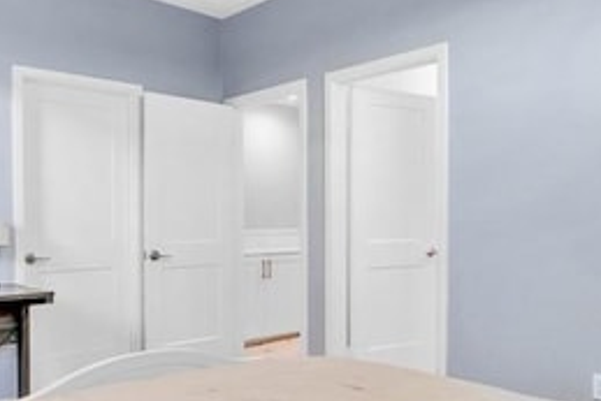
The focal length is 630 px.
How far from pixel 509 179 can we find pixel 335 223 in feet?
4.08

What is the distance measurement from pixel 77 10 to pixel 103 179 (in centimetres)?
109

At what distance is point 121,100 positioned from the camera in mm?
4270

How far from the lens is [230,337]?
466 centimetres

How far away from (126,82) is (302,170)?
4.41 feet

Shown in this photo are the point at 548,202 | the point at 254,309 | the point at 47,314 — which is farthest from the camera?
the point at 254,309

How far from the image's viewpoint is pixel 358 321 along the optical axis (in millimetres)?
4053

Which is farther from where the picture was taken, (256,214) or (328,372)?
(256,214)

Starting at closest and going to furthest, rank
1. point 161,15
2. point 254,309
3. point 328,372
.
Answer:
point 328,372 < point 161,15 < point 254,309

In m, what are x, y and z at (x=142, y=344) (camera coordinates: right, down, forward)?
(-1.08, 0.98, 4.19)

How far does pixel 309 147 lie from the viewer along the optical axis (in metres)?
4.19

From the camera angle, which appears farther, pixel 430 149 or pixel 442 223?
pixel 430 149

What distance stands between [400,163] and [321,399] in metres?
2.90

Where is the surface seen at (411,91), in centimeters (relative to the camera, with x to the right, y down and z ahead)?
(83, -81, 485)

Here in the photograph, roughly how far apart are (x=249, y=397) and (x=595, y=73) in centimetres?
219

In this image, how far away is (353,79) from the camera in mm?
4000

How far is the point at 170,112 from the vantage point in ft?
14.4

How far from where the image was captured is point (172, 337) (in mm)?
4340

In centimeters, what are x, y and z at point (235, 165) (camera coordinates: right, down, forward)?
(-50, -25, 478)

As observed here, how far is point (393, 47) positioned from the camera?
373 centimetres

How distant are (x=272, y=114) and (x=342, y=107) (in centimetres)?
240

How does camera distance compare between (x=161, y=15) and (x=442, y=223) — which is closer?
(x=442, y=223)

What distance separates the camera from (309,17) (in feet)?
13.9
